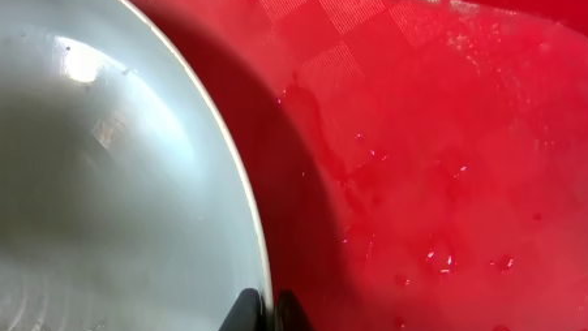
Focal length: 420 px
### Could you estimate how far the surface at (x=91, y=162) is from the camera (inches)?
Estimated at 4.4 in.

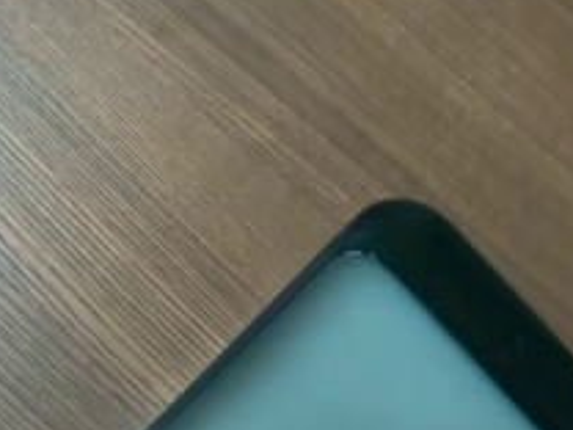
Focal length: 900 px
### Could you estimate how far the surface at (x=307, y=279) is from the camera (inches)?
Estimated at 13.2 in.

